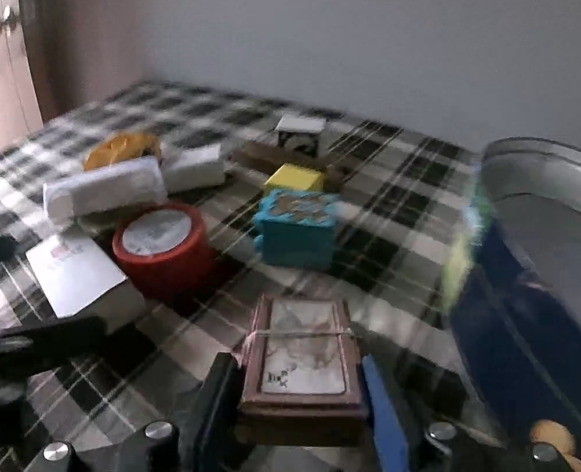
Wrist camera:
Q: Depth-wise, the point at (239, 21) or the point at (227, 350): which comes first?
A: Of the point at (239, 21) and the point at (227, 350), the shallower in depth is the point at (227, 350).
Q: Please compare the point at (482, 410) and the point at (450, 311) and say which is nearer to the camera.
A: Comparing the point at (482, 410) with the point at (450, 311), the nearer to the camera is the point at (482, 410).
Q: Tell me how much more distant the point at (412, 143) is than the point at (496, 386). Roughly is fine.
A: The depth offset of the point at (412, 143) relative to the point at (496, 386) is 0.24 m.
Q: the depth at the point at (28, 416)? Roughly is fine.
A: The range from the camera to the point at (28, 416) is 0.12 m.
